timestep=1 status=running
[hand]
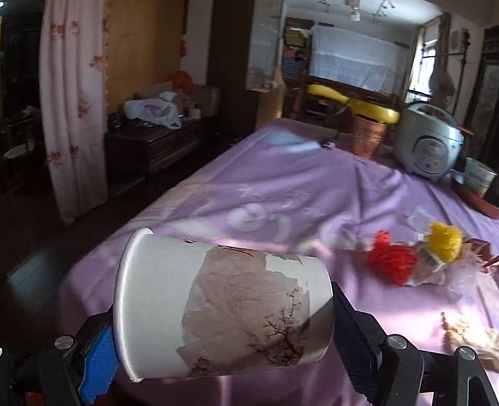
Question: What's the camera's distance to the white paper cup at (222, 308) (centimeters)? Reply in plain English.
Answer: In camera coordinates, the white paper cup at (222, 308) has a depth of 8.8 centimeters.

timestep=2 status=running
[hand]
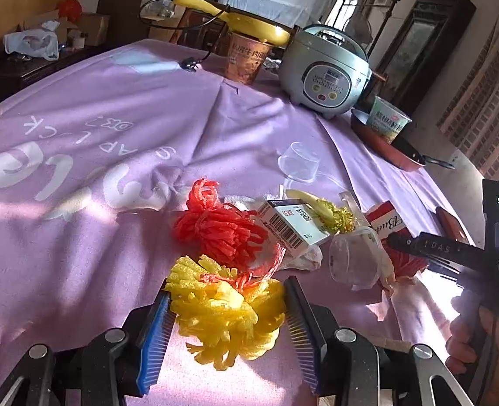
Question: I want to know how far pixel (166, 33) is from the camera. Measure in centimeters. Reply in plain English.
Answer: The distance from the camera to pixel (166, 33) comes out to 214.4 centimeters.

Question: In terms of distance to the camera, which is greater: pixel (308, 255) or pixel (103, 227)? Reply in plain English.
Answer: Of pixel (308, 255) and pixel (103, 227), the one farther from the camera is pixel (308, 255).

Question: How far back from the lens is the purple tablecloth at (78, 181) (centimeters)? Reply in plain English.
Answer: In camera coordinates, the purple tablecloth at (78, 181) has a depth of 20.1 centimeters.

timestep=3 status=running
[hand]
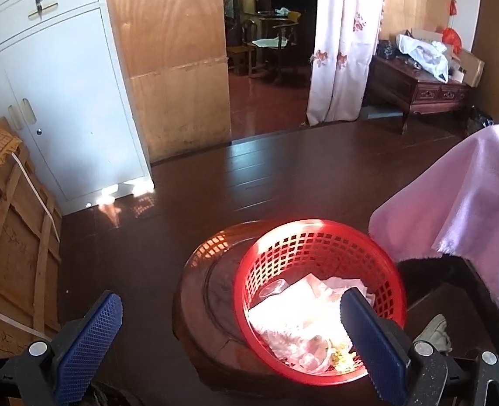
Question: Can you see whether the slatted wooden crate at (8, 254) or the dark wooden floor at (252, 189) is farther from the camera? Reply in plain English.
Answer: When the slatted wooden crate at (8, 254) and the dark wooden floor at (252, 189) are compared by camera distance, the farther is the dark wooden floor.

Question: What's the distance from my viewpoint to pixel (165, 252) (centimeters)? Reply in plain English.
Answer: Pixel (165, 252) sits 96.6 centimeters from the camera.

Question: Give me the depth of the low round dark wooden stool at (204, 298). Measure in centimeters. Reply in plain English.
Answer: The camera depth at the low round dark wooden stool at (204, 298) is 44.3 centimeters.

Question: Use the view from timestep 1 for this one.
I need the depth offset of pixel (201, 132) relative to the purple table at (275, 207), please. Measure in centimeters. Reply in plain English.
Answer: Pixel (201, 132) is farther from the camera than the purple table at (275, 207) by 182.8 centimeters.

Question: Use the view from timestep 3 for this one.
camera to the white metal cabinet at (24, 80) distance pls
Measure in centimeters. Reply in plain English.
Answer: The white metal cabinet at (24, 80) appears at a camera distance of 60.8 centimeters.

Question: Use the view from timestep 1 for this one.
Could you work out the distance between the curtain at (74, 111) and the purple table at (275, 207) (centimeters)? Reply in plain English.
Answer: Between the curtain at (74, 111) and the purple table at (275, 207), the distance is 159.1 centimeters.

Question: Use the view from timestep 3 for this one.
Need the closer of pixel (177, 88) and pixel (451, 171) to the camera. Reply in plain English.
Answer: Comparing pixel (177, 88) with pixel (451, 171), the nearer to the camera is pixel (451, 171).

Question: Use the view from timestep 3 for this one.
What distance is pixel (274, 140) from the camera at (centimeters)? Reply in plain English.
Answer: Looking through the camera, pixel (274, 140) is about 157.9 centimeters away.

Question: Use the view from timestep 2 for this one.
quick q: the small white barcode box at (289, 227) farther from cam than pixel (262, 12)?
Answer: no

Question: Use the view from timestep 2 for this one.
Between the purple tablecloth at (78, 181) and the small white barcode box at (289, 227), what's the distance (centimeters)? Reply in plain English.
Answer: The small white barcode box at (289, 227) lies at a distance from the purple tablecloth at (78, 181) of about 18.2 centimeters.

